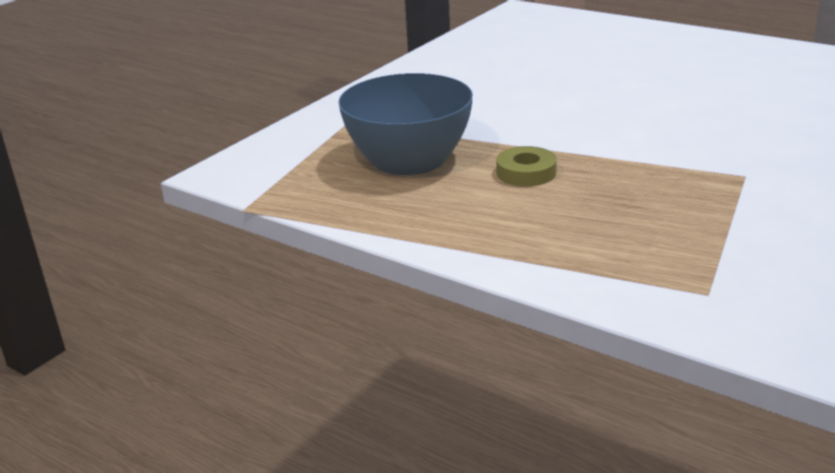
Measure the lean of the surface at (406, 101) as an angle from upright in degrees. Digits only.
21
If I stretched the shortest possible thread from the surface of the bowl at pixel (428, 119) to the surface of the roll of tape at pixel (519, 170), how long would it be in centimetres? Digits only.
4.9
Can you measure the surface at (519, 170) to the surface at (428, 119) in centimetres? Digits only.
17.5
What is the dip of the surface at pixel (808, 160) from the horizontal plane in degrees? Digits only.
0
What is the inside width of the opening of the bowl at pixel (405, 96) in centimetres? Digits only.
15.8
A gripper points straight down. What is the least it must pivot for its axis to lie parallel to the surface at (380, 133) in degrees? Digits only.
10
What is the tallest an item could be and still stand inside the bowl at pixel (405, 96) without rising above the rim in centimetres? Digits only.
7.8
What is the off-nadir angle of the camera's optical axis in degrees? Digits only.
60
